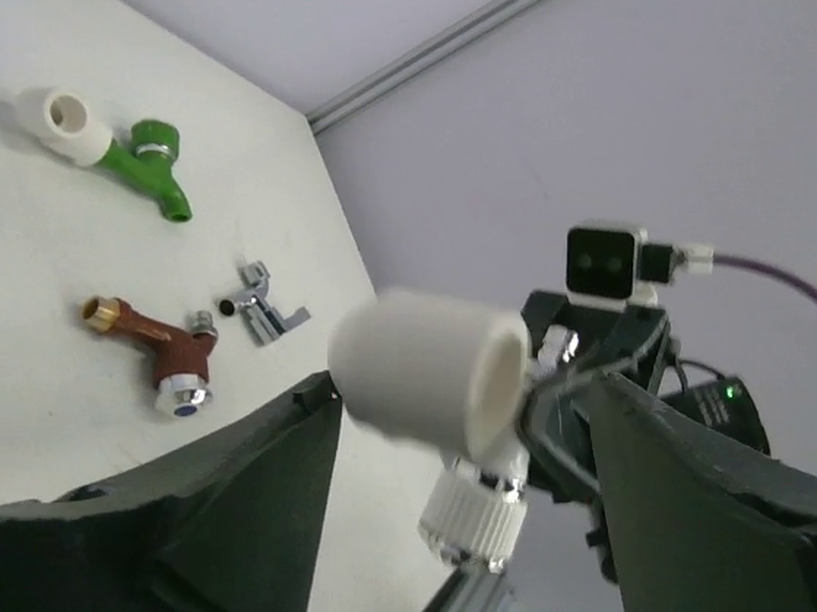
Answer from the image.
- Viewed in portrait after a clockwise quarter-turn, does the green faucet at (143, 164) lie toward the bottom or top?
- top
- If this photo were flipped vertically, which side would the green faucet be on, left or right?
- left
